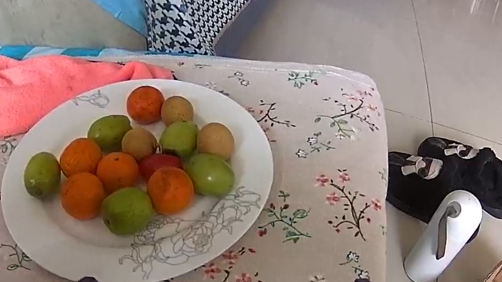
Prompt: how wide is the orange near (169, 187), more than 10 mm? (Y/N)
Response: Y.

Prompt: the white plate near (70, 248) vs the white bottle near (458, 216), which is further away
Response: The white bottle.

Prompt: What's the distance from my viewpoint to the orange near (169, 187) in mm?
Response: 256 mm.

